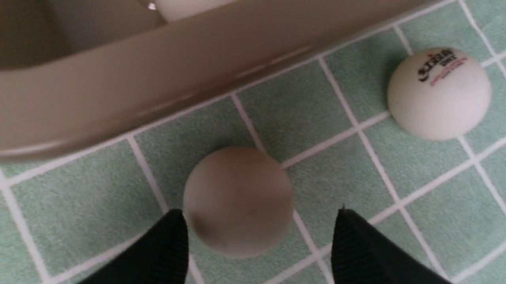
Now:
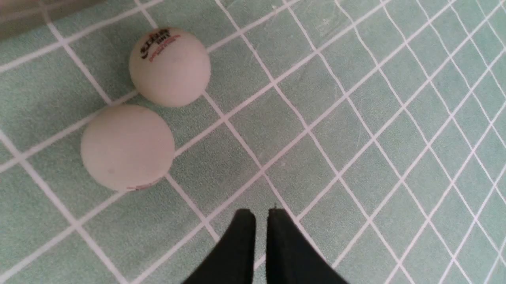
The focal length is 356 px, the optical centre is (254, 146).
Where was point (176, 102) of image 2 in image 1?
[441, 135]
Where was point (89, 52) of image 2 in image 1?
[341, 69]
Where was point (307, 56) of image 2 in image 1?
out of view
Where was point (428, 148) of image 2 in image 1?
out of view
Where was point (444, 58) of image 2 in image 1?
out of view
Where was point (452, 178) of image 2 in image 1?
out of view
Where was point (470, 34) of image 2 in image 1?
out of view
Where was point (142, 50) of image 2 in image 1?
[420, 72]
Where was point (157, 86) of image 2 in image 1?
[428, 114]
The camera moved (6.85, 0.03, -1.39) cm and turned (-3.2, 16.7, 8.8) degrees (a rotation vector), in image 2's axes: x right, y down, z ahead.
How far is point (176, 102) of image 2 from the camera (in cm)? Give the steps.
Match in image 1: (441, 135)
Lens distortion: small
With the camera's turn undone = (441, 135) rotated by (3.2, -16.7, -8.8) degrees = (319, 99)
Parallax in x = 319 − 176 = 143 px
Pixels from centre = 319 − 254 = 65 px
Depth = (focal length × move right − pixels from centre × move ahead) / parallax = (356 × 6.85 − 65 × (-1.39)) / 143 = (2438.6 − (-90.35)) / 143 = 2528.95 / 143 = 17.7 cm
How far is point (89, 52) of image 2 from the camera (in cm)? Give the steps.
Match in image 1: (341, 69)
Lens distortion: small
With the camera's turn undone = (341, 69) rotated by (3.2, -16.7, -8.8) degrees = (222, 45)
Parallax in x = 222 − 89 = 133 px
Pixels from centre = 222 − 254 = -32 px
Depth = (focal length × move right − pixels from centre × move ahead) / parallax = (356 × 6.85 − (-32) × (-1.39)) / 133 = (2438.6 − 44.48) / 133 = 2394.12 / 133 = 18.0 cm
